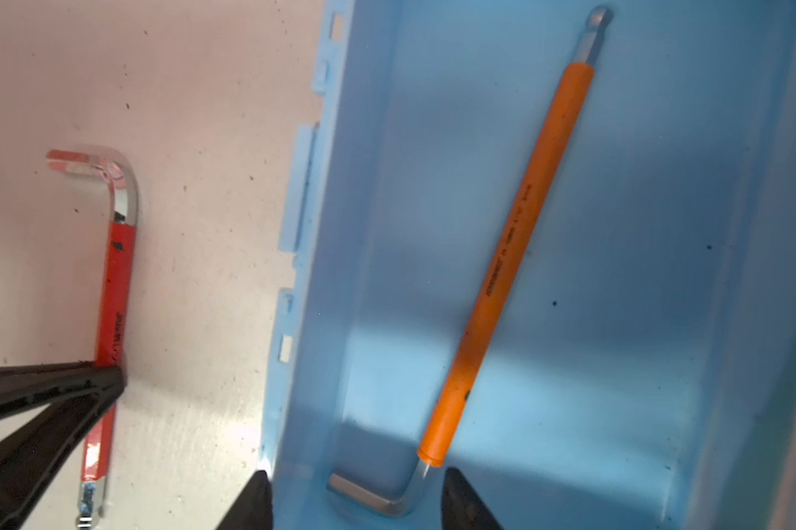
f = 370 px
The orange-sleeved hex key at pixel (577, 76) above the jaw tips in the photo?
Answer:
yes
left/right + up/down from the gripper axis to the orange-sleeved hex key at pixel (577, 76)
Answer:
right: 9 centimetres, then up: 9 centimetres
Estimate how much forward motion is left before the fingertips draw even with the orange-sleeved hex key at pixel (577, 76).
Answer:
about 10 centimetres
